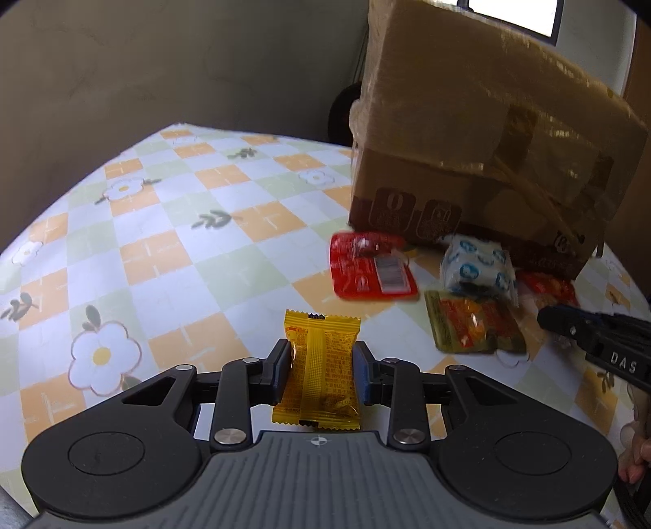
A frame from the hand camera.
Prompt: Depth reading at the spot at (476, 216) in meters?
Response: 0.252 m

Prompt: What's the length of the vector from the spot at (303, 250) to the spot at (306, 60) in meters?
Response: 1.278 m

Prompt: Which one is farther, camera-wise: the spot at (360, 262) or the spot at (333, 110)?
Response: The spot at (333, 110)

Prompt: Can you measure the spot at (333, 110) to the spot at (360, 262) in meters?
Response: 1.281 m

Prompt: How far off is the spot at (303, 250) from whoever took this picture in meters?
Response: 0.263 m

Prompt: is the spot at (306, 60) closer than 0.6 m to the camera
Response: No

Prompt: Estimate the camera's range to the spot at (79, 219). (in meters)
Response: 0.256 m

